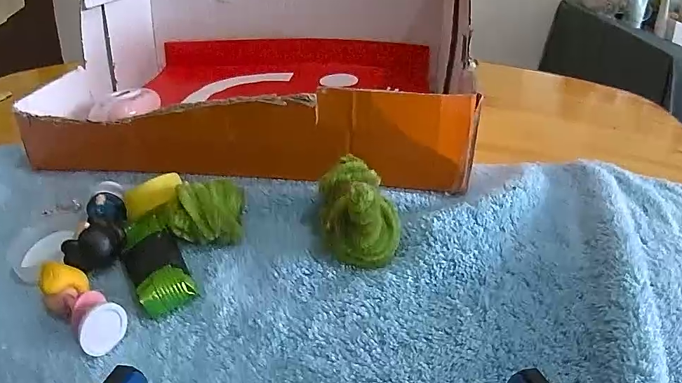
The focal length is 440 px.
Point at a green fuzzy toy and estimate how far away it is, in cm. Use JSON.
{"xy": [358, 215], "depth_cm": 15.1}
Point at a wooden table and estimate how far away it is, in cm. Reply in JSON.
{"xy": [595, 116], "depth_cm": 32.6}
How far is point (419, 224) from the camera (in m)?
0.18
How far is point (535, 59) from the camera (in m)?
1.15
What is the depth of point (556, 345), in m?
0.13
